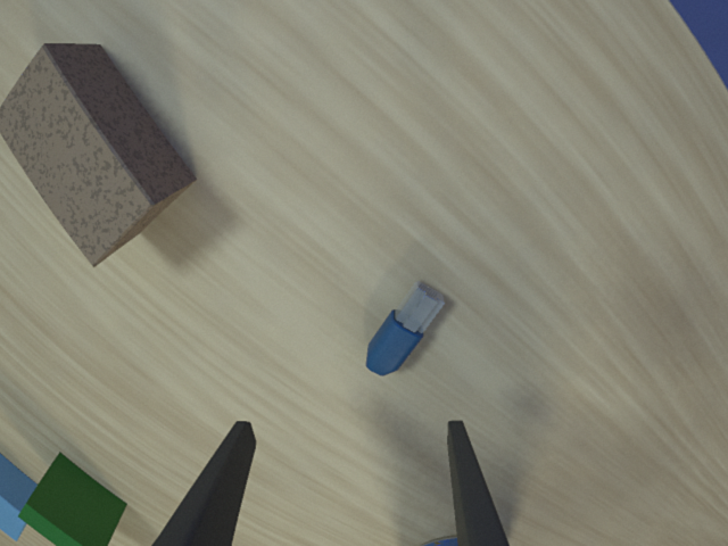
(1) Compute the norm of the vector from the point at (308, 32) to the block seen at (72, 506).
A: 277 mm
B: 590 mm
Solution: A
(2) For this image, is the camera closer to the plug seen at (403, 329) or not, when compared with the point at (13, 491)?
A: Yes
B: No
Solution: A
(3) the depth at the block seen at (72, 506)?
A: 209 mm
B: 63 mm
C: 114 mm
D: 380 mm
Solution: A
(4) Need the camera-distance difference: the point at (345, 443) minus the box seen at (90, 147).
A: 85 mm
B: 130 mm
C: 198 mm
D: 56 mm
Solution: A
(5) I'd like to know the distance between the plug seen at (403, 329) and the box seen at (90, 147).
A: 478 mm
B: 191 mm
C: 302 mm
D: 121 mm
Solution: D
